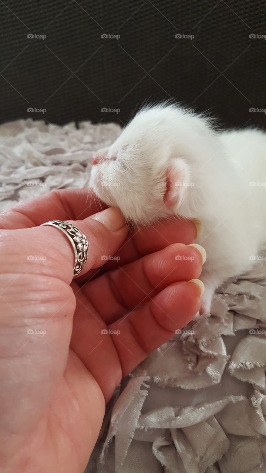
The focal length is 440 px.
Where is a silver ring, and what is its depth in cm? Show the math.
Position in the image: (74, 242)
Edge pixels: (61, 220), (84, 265)
Span in the image = √((84 - 61)² + (265 - 220)²) = 51 px
Physical span ≈ 1.8 cm
Distance from the camera = focal length · physical span / span in the image = 440 · 1.8 / 51 = 15.5 cm
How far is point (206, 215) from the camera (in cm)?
18.6
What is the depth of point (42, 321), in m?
0.141
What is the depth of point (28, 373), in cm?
13.6
